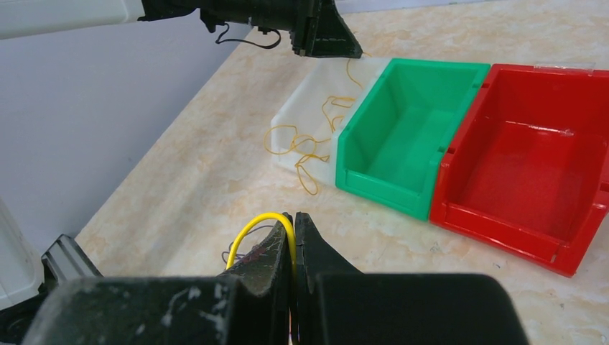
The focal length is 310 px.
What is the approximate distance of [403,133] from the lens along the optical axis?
0.429 meters

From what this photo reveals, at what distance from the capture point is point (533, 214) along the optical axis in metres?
0.306

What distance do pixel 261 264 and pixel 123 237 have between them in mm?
599

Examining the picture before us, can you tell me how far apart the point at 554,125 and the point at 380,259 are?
9.53 inches

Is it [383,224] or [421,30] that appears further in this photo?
[421,30]

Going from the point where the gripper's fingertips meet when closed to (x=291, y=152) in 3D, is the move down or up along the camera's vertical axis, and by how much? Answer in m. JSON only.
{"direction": "up", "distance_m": 0.052}

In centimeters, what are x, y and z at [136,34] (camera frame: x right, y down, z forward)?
(-37.5, -31.1, 68.6)

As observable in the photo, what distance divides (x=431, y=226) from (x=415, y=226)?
1.7 centimetres

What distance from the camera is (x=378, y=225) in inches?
14.62

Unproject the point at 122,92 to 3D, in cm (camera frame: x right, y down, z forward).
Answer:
(-40.9, -18.5, 69.1)

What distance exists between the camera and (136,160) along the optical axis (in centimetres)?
75.1

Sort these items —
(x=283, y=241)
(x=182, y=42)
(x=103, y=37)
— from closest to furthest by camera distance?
(x=283, y=241), (x=103, y=37), (x=182, y=42)

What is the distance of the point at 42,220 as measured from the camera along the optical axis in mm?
640

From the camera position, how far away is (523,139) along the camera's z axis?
1.153ft

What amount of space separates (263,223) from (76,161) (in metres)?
0.488

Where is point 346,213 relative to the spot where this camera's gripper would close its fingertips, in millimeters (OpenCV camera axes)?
(58, 30, 251)

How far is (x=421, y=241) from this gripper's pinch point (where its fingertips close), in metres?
0.238

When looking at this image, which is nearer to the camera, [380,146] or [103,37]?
[380,146]

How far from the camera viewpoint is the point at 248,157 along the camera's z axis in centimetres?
54.8

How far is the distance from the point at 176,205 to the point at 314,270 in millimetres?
538

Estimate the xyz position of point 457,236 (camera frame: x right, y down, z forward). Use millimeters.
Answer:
(161, 66, 326)

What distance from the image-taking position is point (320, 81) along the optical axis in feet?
1.585

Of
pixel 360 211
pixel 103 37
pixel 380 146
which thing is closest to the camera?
pixel 360 211

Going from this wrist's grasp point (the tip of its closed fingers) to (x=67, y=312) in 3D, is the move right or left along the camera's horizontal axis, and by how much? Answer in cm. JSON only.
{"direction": "left", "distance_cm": 2.0}

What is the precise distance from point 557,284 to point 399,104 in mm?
270

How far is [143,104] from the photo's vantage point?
73.1 cm

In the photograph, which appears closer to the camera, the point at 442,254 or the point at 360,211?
the point at 442,254
